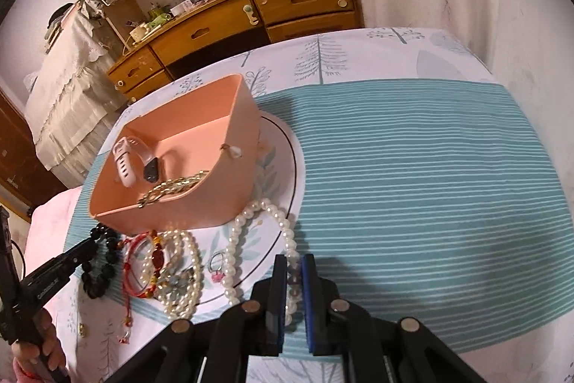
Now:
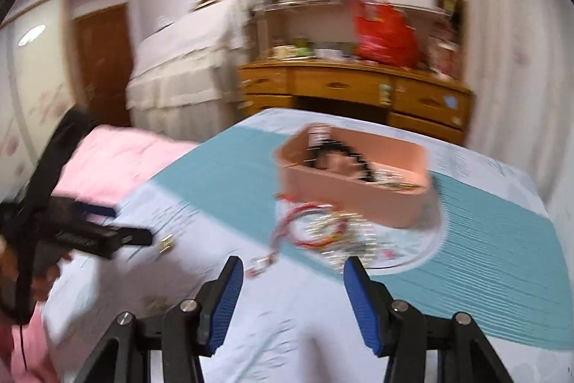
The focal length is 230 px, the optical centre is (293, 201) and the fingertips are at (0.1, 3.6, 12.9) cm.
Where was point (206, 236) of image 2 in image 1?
[95, 313]
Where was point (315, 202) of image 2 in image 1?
[140, 234]
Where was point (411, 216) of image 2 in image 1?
[234, 198]
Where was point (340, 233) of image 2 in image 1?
[159, 271]
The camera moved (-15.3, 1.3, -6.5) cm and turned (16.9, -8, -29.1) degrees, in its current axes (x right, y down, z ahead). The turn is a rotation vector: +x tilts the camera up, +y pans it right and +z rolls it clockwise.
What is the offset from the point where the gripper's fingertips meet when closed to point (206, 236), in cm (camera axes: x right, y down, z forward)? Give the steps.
Match in image 1: (95, 313)
Lens distortion: too large to triangulate
Estimated depth ≈ 23.5 cm
Right of the camera ≈ -9.4 cm
Down from the camera ≈ 3.8 cm
From the fingertips = (right, down, depth) - fingertips = (-9.4, 3.8, 23.5) - (0.1, 3.6, 12.9) = (-9.5, 0.2, 10.6) cm
Would closing now pinch that exact spot? no
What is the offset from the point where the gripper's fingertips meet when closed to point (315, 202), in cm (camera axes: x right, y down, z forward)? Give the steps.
Match in image 1: (140, 234)
Lens distortion: too large to triangulate
Estimated depth ≈ 25.7 cm
Right of the camera = (x - centre x) · depth / focal length = (315 - 293) · 25.7 / 230 = 2.5 cm
Down from the camera = (y - centre y) · depth / focal length = (202 - 201) · 25.7 / 230 = 0.1 cm
From the fingertips = (right, down, depth) - fingertips = (2.5, 0.1, 25.7) - (0.1, 3.6, 12.9) = (2.4, -3.5, 12.8) cm
Would closing now pinch that exact spot? no
